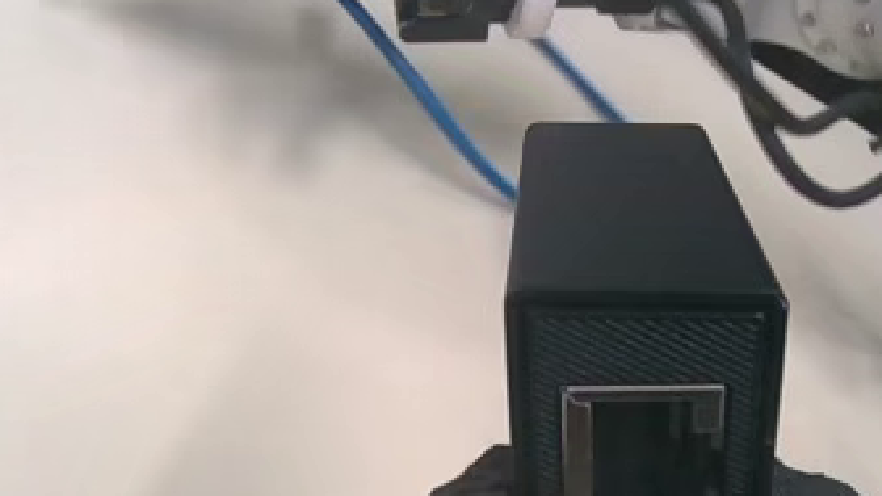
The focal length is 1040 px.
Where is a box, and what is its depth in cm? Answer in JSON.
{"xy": [641, 460], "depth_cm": 7.7}
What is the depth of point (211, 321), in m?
0.252
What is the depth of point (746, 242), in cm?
8.0
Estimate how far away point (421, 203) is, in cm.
32.9
